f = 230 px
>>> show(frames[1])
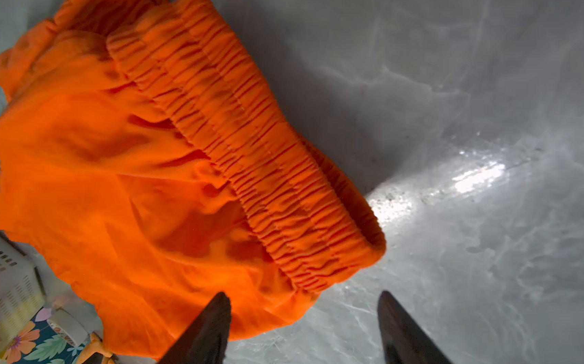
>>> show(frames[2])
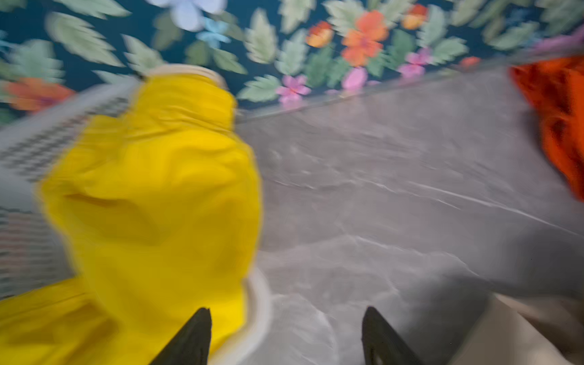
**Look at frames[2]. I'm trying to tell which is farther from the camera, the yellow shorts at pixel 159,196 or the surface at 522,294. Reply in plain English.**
Farther: the surface at 522,294

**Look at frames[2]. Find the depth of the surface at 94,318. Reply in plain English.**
Its depth is about 21.8 centimetres.

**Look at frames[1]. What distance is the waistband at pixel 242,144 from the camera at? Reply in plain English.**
Roughly 10.5 centimetres from the viewpoint.

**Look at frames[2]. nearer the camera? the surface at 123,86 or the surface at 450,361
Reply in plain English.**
The surface at 450,361, by the look of it.

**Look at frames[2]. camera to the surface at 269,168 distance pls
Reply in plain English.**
Around 37.0 centimetres.

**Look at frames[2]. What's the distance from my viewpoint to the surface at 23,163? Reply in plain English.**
Around 29.1 centimetres.

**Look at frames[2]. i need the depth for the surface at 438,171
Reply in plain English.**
It's about 36.5 centimetres away.

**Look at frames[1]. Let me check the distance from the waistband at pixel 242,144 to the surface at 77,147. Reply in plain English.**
Estimated: 11.3 centimetres.

